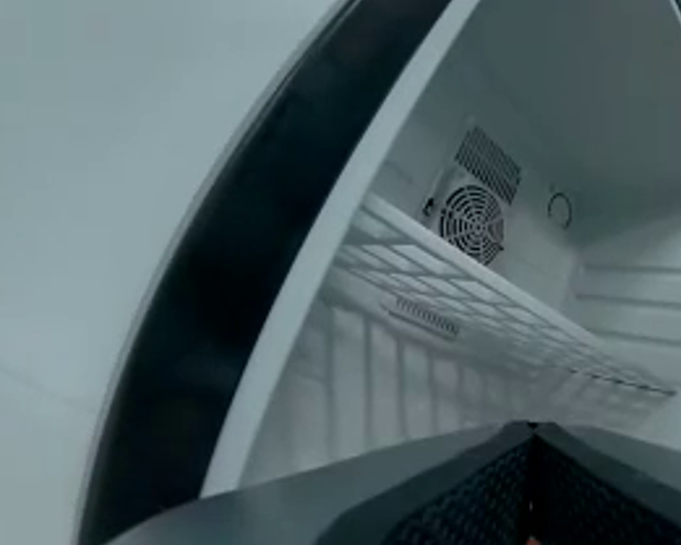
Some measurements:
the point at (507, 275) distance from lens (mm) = 389
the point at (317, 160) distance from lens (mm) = 91
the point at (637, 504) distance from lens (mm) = 53
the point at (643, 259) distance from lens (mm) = 344
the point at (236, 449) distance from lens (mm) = 89
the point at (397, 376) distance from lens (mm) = 350
